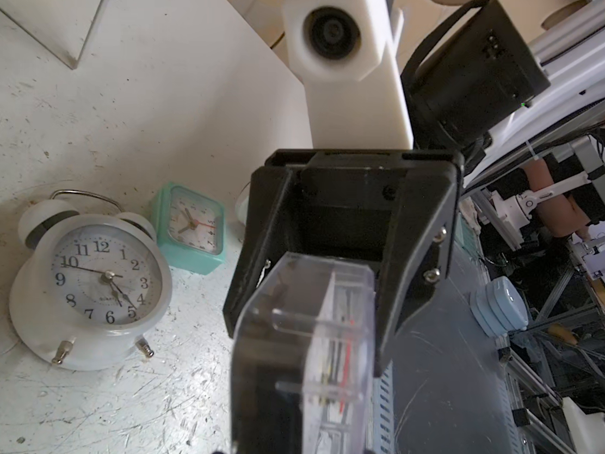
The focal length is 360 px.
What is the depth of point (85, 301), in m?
0.214
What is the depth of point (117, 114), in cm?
33.6
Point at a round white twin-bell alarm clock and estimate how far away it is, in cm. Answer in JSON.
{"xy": [92, 283], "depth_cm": 22.2}
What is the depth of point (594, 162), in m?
0.696
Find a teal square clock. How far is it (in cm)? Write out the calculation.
Location: (186, 215)
Edge pixels: (186, 269), (190, 190)
Size in pixels = √((190 − 186)² + (269 − 190)²) = 79 px
True size ≈ 6.5 cm
Depth = focal length × true size / size in pixels = 360 × 6.5 / 79 = 29.6 cm
